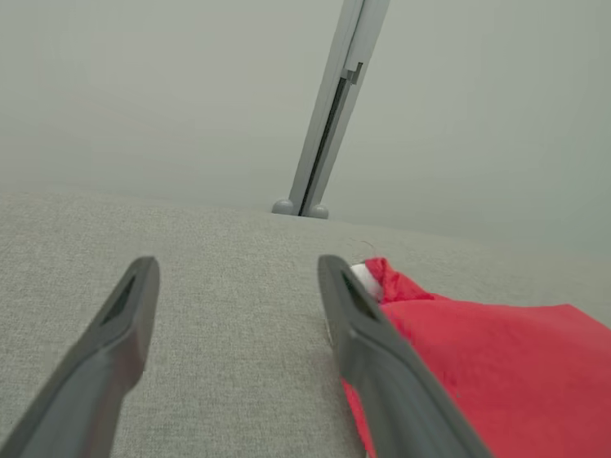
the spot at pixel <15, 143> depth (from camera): 23.4 inches
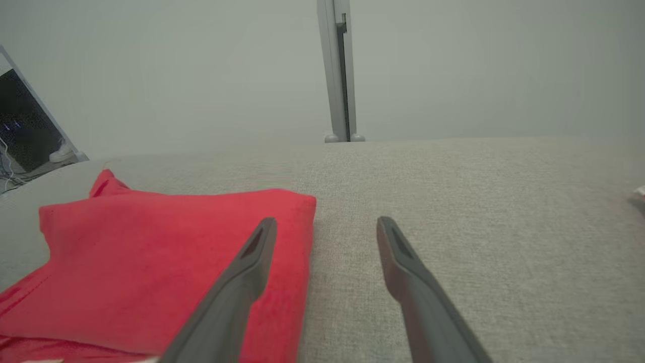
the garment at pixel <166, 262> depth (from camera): 5.2 inches
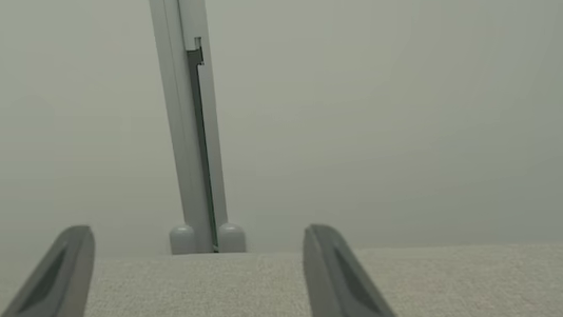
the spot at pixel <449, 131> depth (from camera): 26.9 inches
